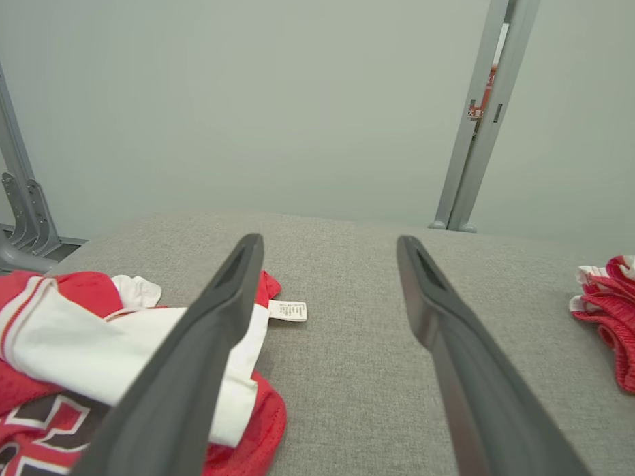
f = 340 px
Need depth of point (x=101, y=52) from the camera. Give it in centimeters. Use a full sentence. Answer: From the lens, point (x=101, y=52) is about 64.5 centimeters away.
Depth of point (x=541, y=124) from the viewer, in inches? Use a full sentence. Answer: From the viewpoint of this photo, point (x=541, y=124) is 24.9 inches away.
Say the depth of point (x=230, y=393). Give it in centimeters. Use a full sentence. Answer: Measured from the camera, point (x=230, y=393) is 17.2 centimeters away.
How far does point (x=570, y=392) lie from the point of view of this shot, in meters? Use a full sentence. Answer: The camera is separated from point (x=570, y=392) by 0.233 meters.
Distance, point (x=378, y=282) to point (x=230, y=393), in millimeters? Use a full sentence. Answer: From point (x=378, y=282) to point (x=230, y=393) it is 191 millimeters.
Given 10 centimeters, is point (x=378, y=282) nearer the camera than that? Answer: no
